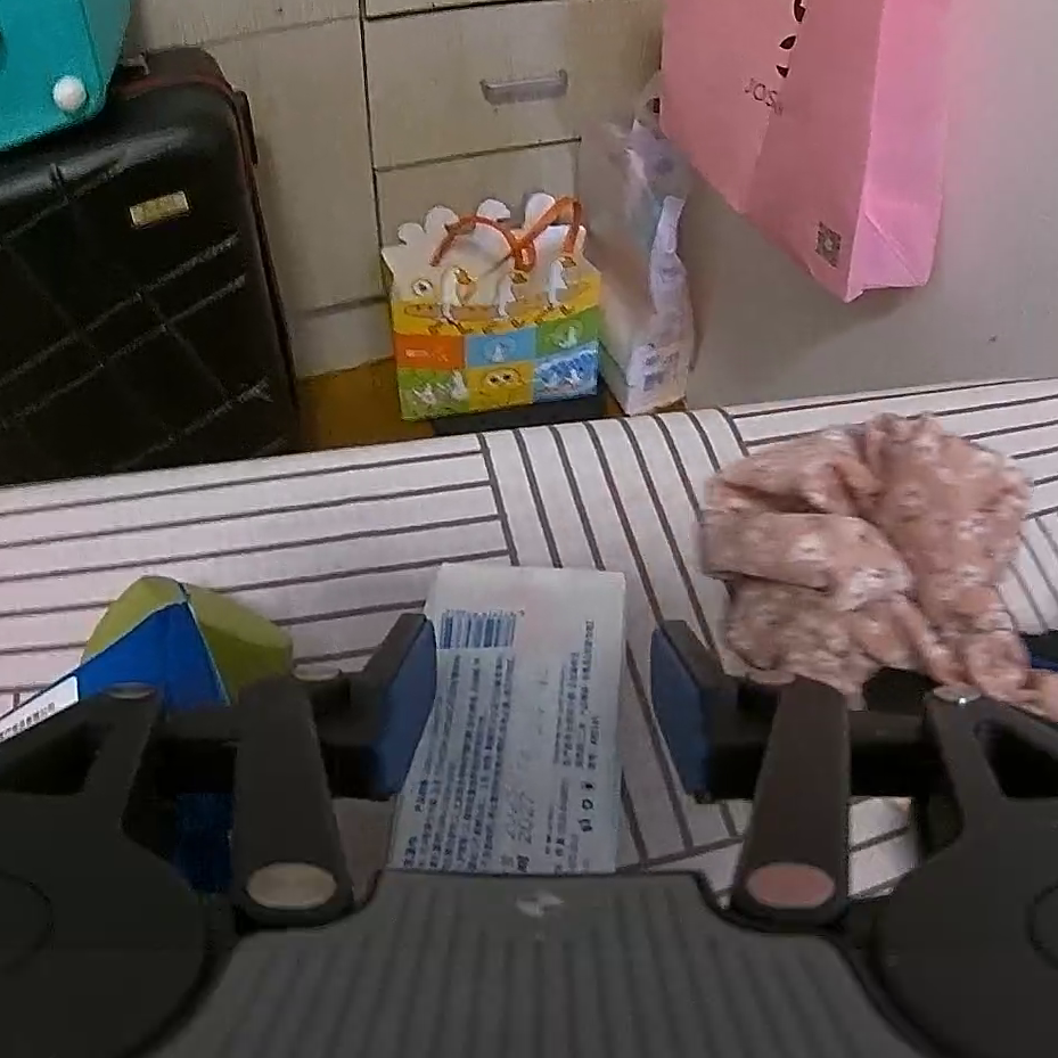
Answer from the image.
[request] What's the minimum gripper opening that fits around the small colourful gift bag at (x=497, y=320)?
[reply] 24.5 centimeters
[request] In this picture, how far from the camera is the pink shopping bag at (x=810, y=70)?
[reply] 54.2 centimeters
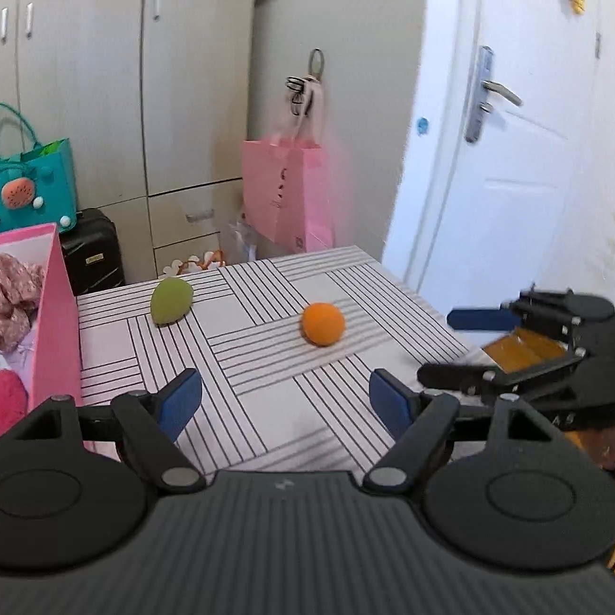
[request] In this picture, how far from the camera is the pink box?
[reply] 25.4 centimeters
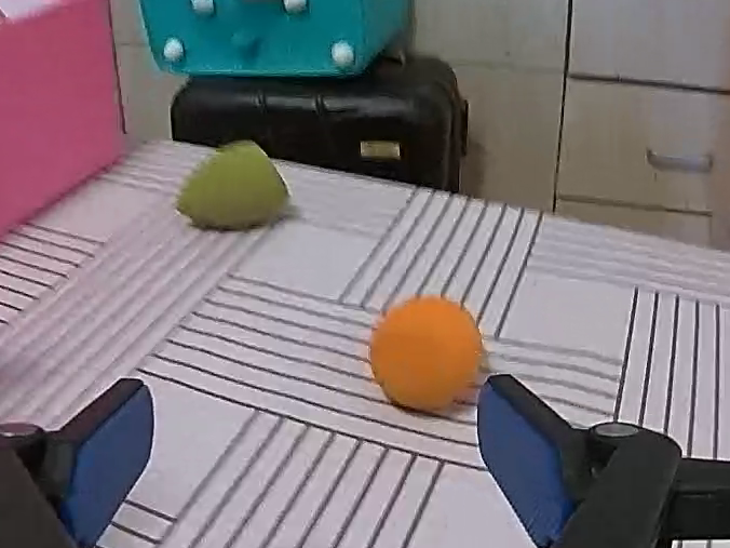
[request] In this picture, how far from the camera is the orange soft ball?
[reply] 28.1 centimeters
